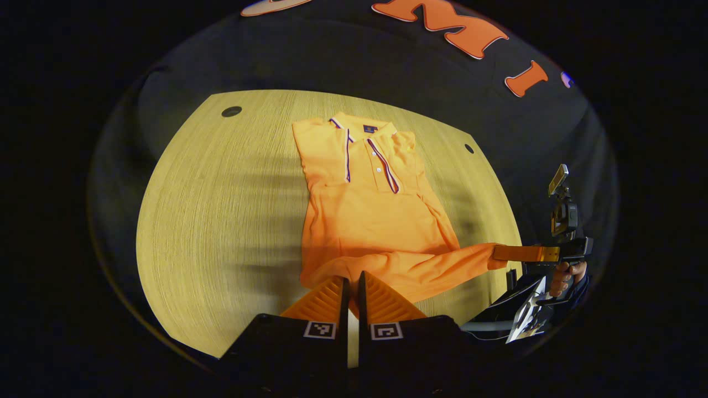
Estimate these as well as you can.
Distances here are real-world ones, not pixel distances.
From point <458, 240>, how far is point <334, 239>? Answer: 27.6 cm
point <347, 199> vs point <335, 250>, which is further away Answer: point <347, 199>
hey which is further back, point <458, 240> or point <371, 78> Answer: point <371, 78>
